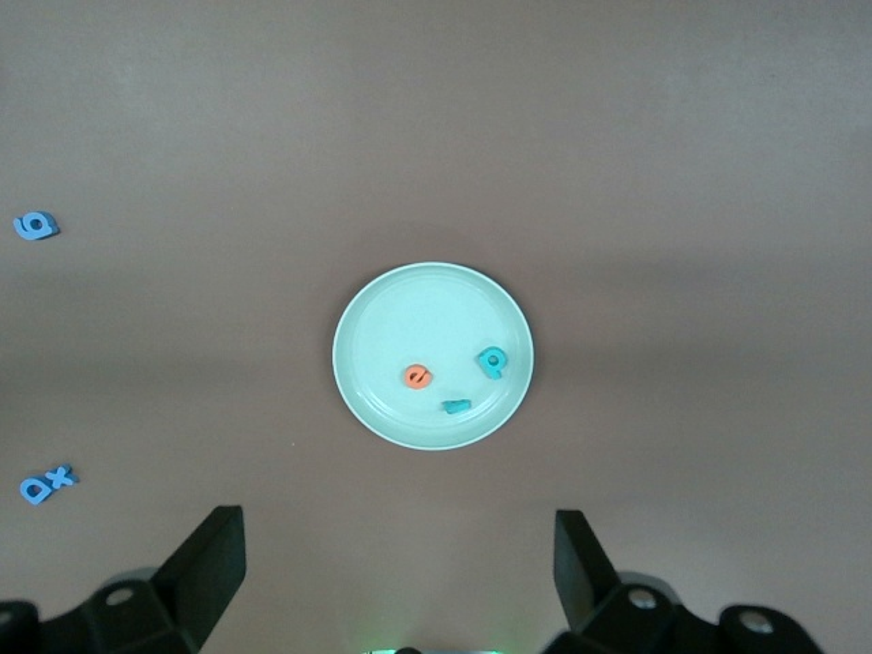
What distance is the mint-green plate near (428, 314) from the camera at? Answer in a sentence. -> From the viewpoint of this photo, the mint-green plate is 52.9 cm away.
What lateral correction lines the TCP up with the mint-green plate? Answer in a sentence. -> In the left-right direction, the mint-green plate is displaced from the claw by 0.3 cm right.
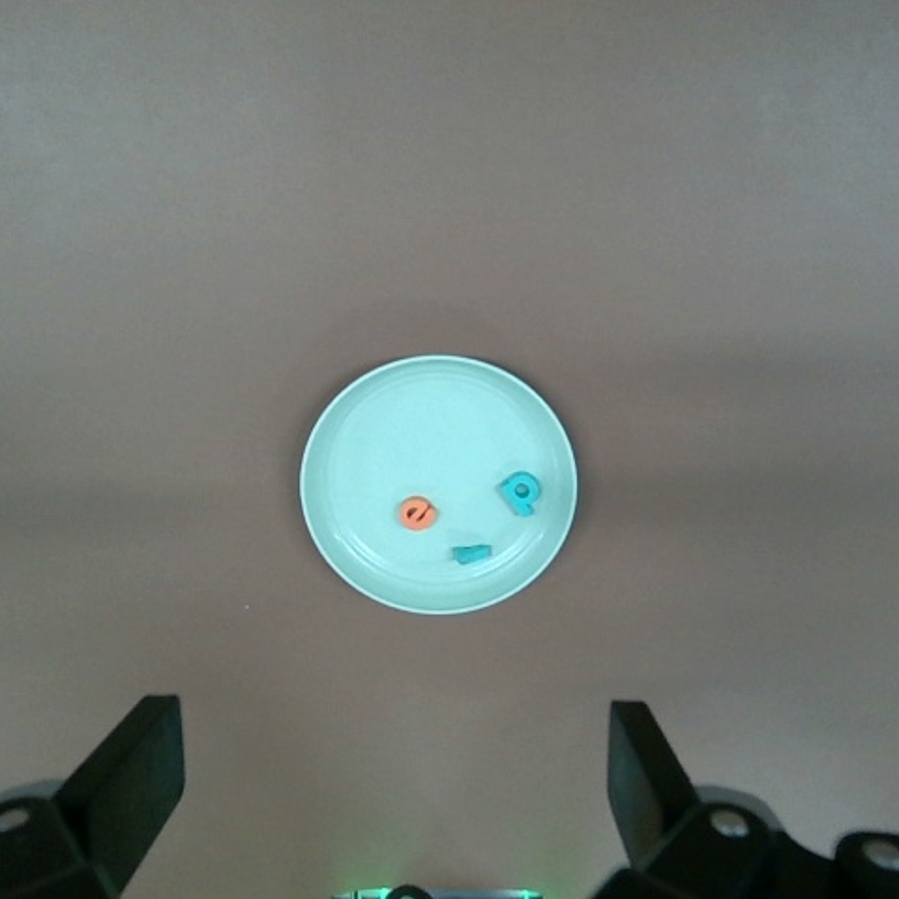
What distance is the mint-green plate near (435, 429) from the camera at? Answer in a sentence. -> From the viewpoint of this photo, the mint-green plate is 52.8 cm away.
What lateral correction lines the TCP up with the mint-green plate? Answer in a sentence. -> In the left-right direction, the mint-green plate is displaced from the claw by 0.3 cm right.
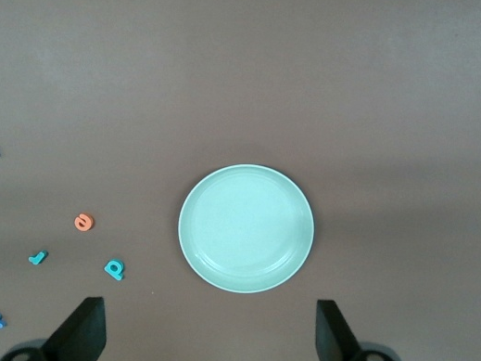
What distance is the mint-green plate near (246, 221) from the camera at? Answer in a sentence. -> From the viewpoint of this photo, the mint-green plate is 54.5 cm away.
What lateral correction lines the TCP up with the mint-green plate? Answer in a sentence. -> In the left-right direction, the mint-green plate is displaced from the claw by 2.8 cm right.
